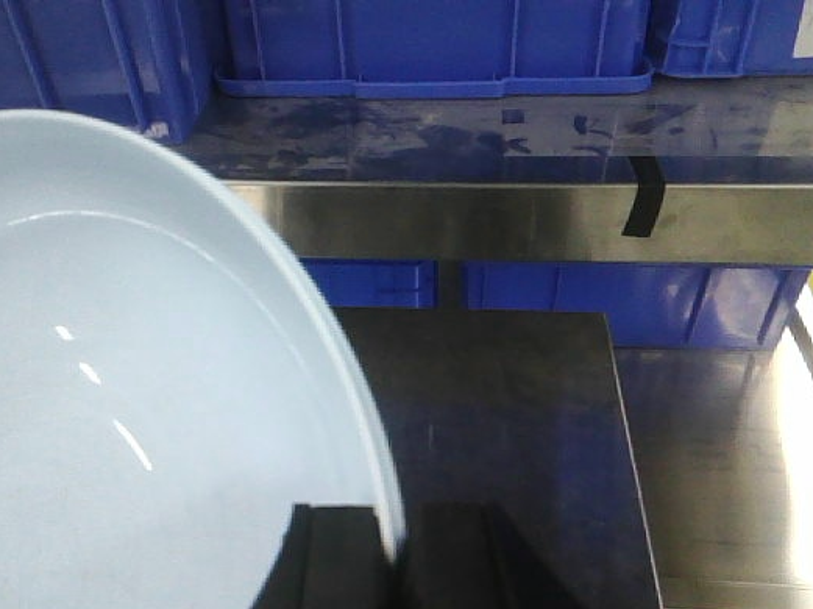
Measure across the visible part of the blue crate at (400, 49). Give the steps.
Real size: about 32.7 cm
Opposite edges: (231, 49), (642, 49)
Apparent size = 642 - 231 = 411 px
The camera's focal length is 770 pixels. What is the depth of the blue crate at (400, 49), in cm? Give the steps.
Depth = focal length * real size / apparent size = 770 * 32.7 / 411 = 61.3 cm
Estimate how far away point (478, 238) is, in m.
0.523
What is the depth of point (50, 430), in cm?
17.6
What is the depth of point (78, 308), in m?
0.173
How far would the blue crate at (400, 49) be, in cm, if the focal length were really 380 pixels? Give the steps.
Depth = focal length * real size / apparent size = 380 * 32.7 / 411 = 30.2 cm
